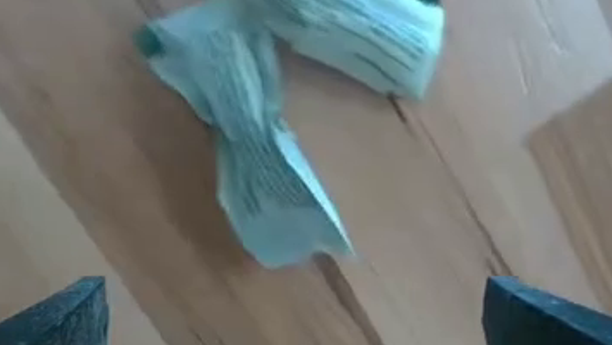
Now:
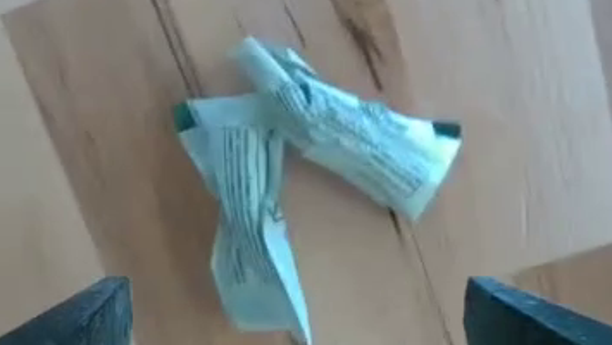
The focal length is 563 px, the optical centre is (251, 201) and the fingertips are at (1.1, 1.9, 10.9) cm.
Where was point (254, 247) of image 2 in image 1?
[267, 162]
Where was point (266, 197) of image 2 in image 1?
[267, 103]
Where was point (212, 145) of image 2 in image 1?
[192, 59]
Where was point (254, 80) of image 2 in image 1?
out of view
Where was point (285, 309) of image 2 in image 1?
[314, 227]
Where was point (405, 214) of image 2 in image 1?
[411, 93]
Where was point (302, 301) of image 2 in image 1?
[335, 213]
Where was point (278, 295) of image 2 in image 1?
[304, 217]
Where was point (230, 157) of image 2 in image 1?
[216, 65]
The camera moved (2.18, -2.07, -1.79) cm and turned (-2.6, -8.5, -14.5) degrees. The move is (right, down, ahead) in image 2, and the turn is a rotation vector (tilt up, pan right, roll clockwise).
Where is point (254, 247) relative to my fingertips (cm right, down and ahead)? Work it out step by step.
Same point in image 1: (267, 162)
Lens distortion: small
Corrected for the turn = (267, 162) rotated by (2.6, 8.5, 14.5) degrees = (364, 152)
Shift in x = 364 - 254 = 110 px
Pixels from centre = 364 - 251 = 113 px
Depth = (focal length * move right - pixels from centre * move ahead) / shift = (563 * 2.18 - 113 * (-1.79)) / 110 = (1227.34 - (-202.27)) / 110 = 1429.61 / 110 = 13.0 cm
Right of the camera = (x - centre x) * depth / focal length = (254 - 251) * 13.0 / 563 = 0.1 cm
Down from the camera = (y - centre y) * depth / focal length = (247 - 201) * 13.0 / 563 = 1.1 cm
From the fingertips = (right, down, depth) - fingertips = (0.1, 1.1, 13.0) - (1.1, 1.9, 10.9) = (-1.0, -0.8, 2.1) cm
Would closing now pinch that exact spot? no
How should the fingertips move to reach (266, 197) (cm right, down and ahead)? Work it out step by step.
Same point in image 1: (267, 103)
Lens distortion: small
Corrected for the turn = (267, 103) rotated by (2.6, 8.5, 14.5) degrees = (379, 93)
Shift in x = 379 - 266 = 113 px
Pixels from centre = 379 - 251 = 128 px
Depth = (focal length * move right - pixels from centre * move ahead) / shift = (563 * 2.18 - 128 * (-1.79)) / 113 = (1227.34 - (-229.12)) / 113 = 1456.46 / 113 = 12.9 cm
Right of the camera = (x - centre x) * depth / focal length = (266 - 251) * 12.9 / 563 = 0.3 cm
Down from the camera = (y - centre y) * depth / focal length = (197 - 201) * 12.9 / 563 = -0.1 cm
From the fingertips = (right, down, depth) - fingertips = (0.3, -0.1, 12.9) - (1.1, 1.9, 10.9) = (-0.8, -2.0, 2.0) cm
Would closing now pinch that exact spot? no
